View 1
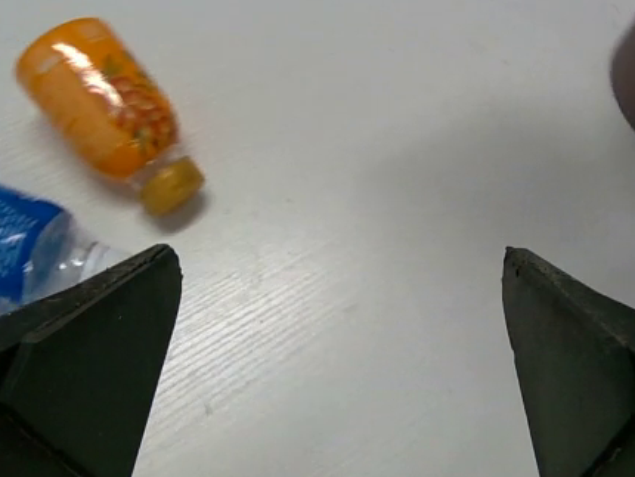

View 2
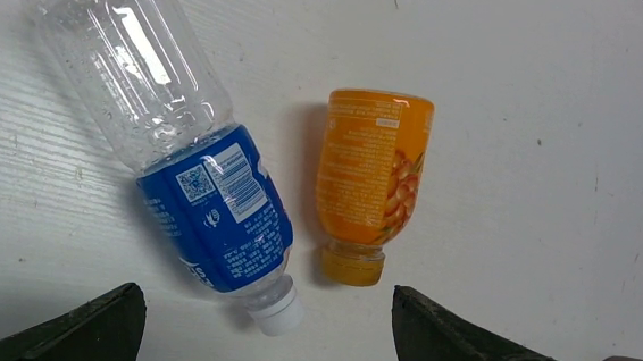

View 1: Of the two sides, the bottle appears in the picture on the left.
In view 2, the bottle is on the left.
